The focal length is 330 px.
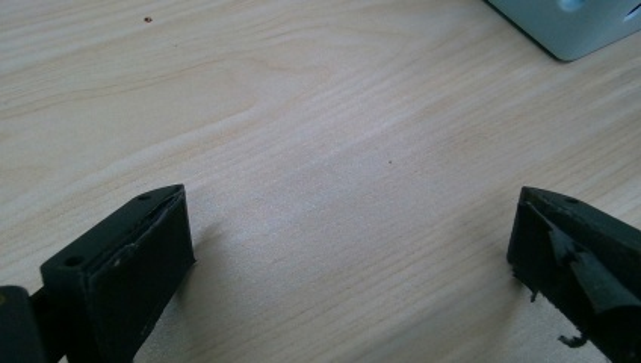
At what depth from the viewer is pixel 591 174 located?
0.374 feet

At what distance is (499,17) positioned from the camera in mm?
151

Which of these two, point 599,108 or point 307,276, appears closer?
point 307,276

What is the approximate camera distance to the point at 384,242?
10.2cm

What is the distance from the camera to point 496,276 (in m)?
0.098

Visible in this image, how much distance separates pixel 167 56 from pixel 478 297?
0.146 metres

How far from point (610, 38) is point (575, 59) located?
0.043 feet

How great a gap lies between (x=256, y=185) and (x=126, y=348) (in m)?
0.059

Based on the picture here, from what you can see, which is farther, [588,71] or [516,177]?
[588,71]

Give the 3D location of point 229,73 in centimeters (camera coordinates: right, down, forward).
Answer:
(-3.7, -4.4, 13.3)

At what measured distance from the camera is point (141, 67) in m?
0.134

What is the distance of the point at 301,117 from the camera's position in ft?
0.405

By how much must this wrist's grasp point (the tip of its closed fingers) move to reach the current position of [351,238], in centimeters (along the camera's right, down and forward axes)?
(-0.1, 1.1, -1.0)

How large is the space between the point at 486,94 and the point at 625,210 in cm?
6.1

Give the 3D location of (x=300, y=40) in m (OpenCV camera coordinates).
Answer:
(-0.008, -0.061, 0.142)

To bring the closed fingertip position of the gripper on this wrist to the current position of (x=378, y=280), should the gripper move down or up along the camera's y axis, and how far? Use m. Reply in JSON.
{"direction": "down", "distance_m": 0.023}

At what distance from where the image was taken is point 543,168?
0.115 meters

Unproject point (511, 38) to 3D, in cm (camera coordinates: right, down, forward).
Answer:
(8.6, -6.3, 14.5)

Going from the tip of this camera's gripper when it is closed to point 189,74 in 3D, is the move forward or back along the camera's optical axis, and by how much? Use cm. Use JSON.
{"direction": "forward", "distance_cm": 2.0}

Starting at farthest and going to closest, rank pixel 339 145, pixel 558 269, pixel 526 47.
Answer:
pixel 526 47 → pixel 339 145 → pixel 558 269

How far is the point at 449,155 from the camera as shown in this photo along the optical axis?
117 mm

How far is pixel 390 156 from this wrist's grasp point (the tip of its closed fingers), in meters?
0.022

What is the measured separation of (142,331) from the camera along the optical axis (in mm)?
68

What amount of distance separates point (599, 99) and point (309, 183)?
0.122 meters

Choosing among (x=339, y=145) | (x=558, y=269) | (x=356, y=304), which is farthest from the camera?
(x=339, y=145)

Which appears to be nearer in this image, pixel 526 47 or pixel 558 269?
pixel 558 269

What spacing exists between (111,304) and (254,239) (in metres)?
0.047
